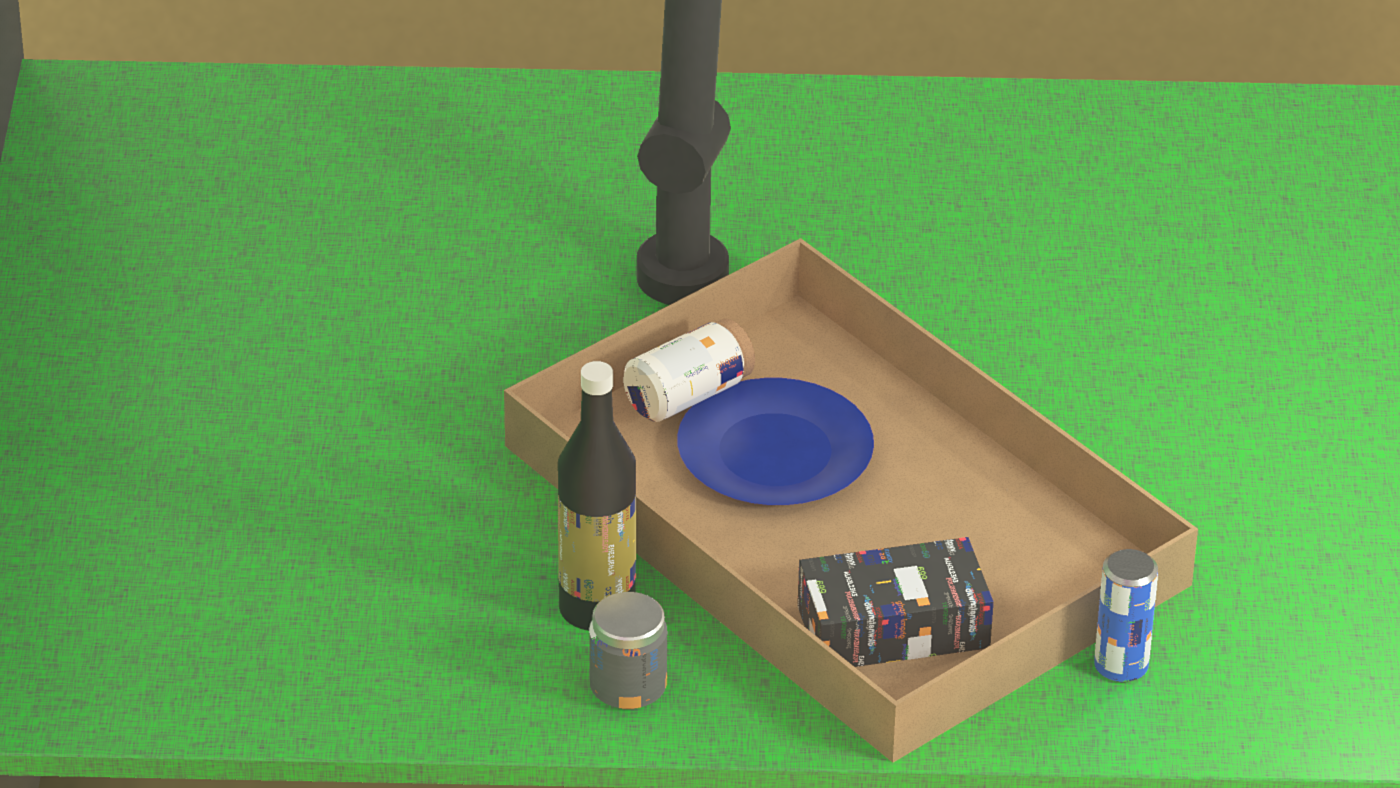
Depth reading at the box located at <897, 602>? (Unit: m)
about 4.59 metres
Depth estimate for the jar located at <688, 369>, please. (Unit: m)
about 4.84 metres
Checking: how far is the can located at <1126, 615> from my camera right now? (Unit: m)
about 4.54 metres
